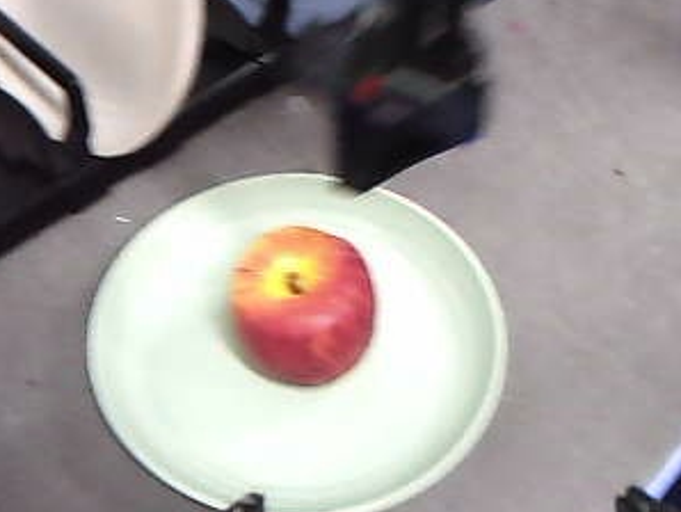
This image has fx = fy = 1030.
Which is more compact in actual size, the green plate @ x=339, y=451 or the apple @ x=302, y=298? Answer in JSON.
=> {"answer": "apple"}
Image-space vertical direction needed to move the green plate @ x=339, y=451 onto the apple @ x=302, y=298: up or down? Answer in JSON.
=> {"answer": "up"}
